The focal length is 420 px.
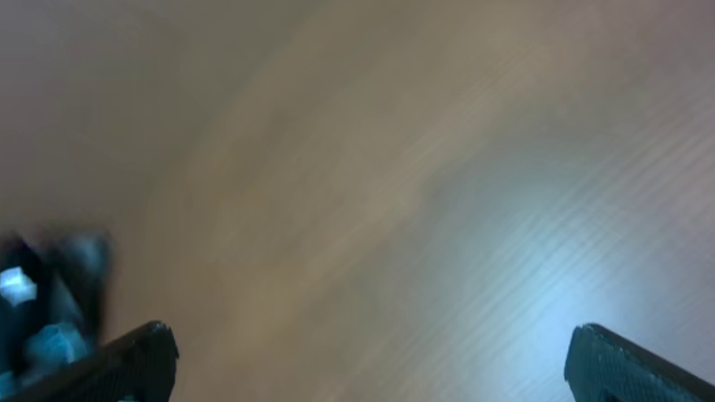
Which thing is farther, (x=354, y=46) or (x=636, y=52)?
(x=354, y=46)

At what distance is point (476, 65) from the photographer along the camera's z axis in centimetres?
47.8

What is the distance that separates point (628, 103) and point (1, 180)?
88.0 cm

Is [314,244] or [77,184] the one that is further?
[77,184]

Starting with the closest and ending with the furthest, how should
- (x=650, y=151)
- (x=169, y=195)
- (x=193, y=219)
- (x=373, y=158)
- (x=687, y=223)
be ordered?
(x=687, y=223) → (x=650, y=151) → (x=373, y=158) → (x=193, y=219) → (x=169, y=195)

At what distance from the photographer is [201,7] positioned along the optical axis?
0.640m

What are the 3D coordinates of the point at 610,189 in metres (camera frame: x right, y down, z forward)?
(0.215, -0.009, 0.348)

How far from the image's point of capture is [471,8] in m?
0.516

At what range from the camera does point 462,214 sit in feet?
1.383

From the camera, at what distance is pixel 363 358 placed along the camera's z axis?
1.406ft

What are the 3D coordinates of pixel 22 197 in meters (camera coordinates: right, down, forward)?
(-0.566, -0.006, 0.725)

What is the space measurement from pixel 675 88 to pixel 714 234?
130 millimetres

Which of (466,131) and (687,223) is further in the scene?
(466,131)

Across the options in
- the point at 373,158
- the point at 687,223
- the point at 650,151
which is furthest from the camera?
the point at 373,158

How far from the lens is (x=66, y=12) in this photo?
0.575 m

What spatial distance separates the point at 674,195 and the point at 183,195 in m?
0.707

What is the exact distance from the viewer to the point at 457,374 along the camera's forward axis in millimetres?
369

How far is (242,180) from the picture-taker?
668 millimetres

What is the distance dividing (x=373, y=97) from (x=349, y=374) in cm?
34.1

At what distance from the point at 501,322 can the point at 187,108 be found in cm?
62.5

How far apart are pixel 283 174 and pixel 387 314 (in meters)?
0.276

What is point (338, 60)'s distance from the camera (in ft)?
2.096

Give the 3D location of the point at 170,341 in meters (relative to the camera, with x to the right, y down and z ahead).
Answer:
(-0.042, 0.032, 0.097)
